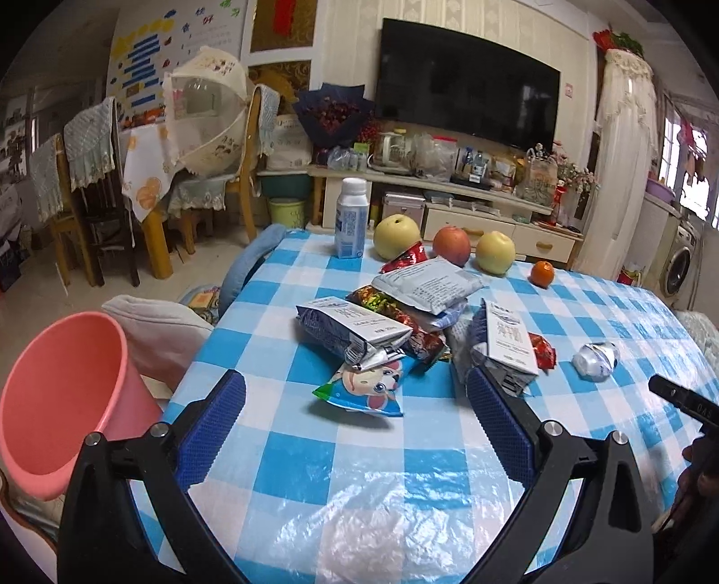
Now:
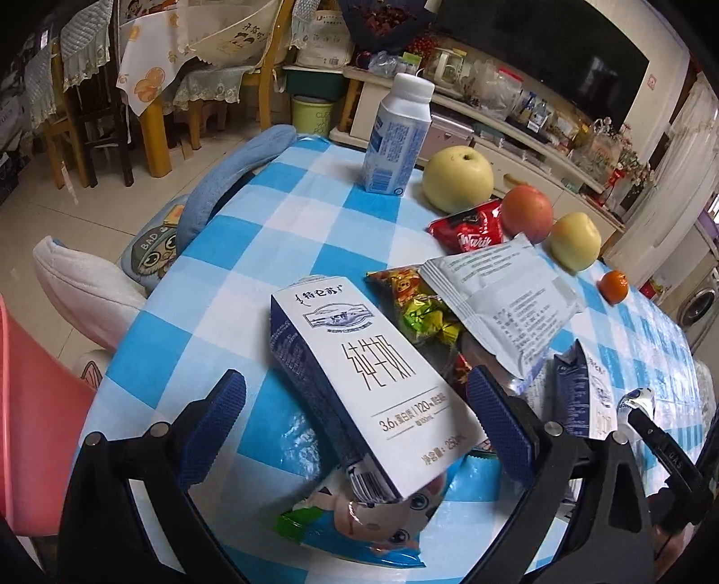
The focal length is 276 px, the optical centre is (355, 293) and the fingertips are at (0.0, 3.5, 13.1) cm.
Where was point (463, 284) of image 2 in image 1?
[394, 282]
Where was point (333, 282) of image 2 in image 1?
[327, 298]
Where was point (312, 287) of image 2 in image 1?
[317, 300]
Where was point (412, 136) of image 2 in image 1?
[359, 217]
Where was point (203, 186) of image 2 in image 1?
[237, 265]
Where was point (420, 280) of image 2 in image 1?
[372, 288]
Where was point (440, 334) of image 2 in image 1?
[386, 307]
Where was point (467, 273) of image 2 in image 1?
[395, 277]
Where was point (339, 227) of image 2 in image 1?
[326, 279]
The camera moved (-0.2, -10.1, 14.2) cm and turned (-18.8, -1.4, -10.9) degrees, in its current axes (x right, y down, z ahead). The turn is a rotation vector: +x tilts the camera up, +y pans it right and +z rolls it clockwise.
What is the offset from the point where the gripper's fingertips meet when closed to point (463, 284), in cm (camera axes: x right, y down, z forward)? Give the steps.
In image 1: (394, 282)
Lens distortion: small
With the camera's turn undone = (394, 282) rotated by (18.8, 1.4, 10.9) degrees = (414, 196)
Shift in y = 196 - 284 = -88 px
Pixels from centre = 196 - 293 = -97 px
Depth = (focal length * move down - pixels from centre * move ahead) / shift = (276 * (-10.1) - (-97) * 14.2) / (-88) = (-2787.6 - (-1377.4)) / (-88) = -1410.2 / (-88) = 16.0 cm
Right of the camera: about 6.6 cm
Down from the camera: about -0.6 cm
From the fingertips = (right, down, depth) - fingertips = (6.6, -0.6, 16.0) - (0.0, 3.5, 13.1) = (6.6, -4.1, 2.9) cm
If I closed now, would that point be between the fingertips? no
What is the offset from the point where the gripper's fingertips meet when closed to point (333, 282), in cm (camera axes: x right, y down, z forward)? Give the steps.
In image 1: (327, 298)
Lens distortion: small
With the camera's turn undone = (327, 298) rotated by (18.8, 1.4, 10.9) degrees = (341, 200)
Shift in y = 200 - 282 = -82 px
Pixels from centre = 200 - 293 = -93 px
Depth = (focal length * move down - pixels from centre * move ahead) / shift = (276 * (-10.1) - (-93) * 14.2) / (-82) = (-2787.6 - (-1320.6)) / (-82) = -1467 / (-82) = 17.9 cm
Right of the camera = (x - centre x) * depth / focal length = (333 - 355) * 17.9 / 276 = -1.4 cm
Down from the camera = (y - centre y) * depth / focal length = (282 - 293) * 17.9 / 276 = -0.7 cm
From the fingertips = (right, down, depth) - fingertips = (-1.4, -0.7, 17.9) - (0.0, 3.5, 13.1) = (-1.4, -4.2, 4.8) cm
If I closed now, would that point be between the fingertips? no
